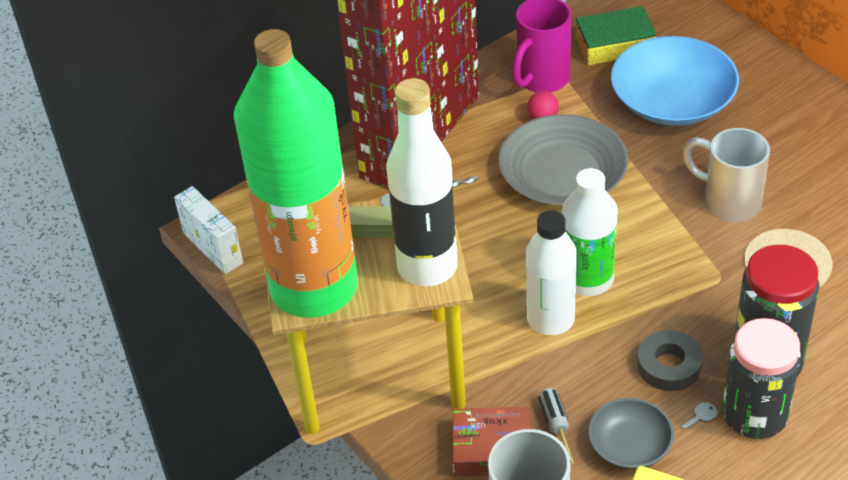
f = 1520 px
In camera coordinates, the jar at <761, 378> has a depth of 4.9 feet.
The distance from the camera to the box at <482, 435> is 5.1 feet.
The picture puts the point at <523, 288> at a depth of 5.7 feet.
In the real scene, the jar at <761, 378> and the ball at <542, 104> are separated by 1.7 feet, point to point.
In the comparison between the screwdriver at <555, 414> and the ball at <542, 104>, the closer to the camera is the screwdriver.
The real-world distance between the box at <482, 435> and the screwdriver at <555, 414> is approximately 0.3 feet.
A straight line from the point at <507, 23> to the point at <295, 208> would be 3.7 feet long.
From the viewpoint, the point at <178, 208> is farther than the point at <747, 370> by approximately 0.9 feet.
